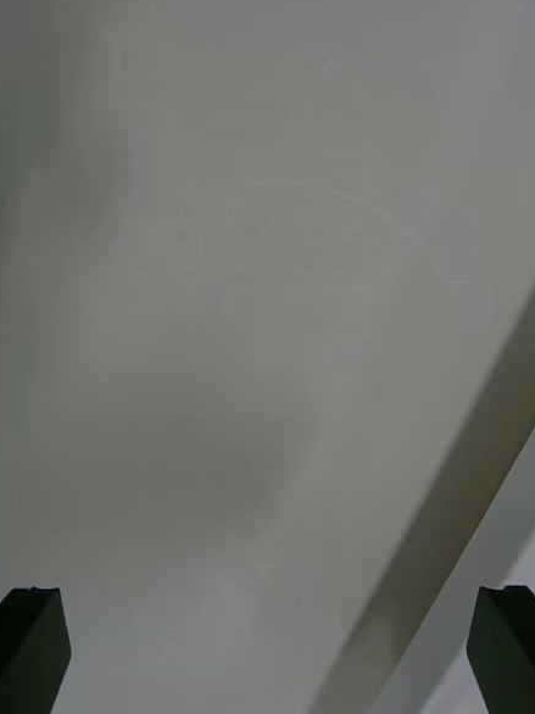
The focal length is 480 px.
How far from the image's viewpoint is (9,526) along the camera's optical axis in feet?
0.601

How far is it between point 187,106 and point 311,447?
12.4cm

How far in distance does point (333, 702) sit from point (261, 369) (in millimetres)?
168

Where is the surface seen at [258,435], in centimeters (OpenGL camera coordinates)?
(-0.3, -3.0, -18.0)

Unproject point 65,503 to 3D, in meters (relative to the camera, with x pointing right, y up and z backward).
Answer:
(-0.078, -0.057, -0.182)

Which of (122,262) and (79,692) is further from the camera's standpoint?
(79,692)

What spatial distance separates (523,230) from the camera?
0.165 m

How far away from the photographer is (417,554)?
200 millimetres

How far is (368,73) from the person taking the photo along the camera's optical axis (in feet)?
0.487

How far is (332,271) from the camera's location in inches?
6.48

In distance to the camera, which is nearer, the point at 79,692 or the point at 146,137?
the point at 146,137

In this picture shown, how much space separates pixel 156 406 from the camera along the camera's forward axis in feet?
0.569

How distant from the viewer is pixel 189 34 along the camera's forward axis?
5.60 inches

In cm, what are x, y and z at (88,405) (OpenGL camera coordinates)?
(-6.5, -1.7, -17.2)

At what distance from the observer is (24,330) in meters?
0.163

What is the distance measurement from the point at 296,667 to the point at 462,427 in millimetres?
132

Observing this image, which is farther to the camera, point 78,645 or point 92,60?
point 78,645

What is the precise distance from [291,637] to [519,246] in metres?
0.183

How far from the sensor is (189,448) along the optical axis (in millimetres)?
179

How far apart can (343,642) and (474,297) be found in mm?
159

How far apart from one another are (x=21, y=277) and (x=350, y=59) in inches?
4.95
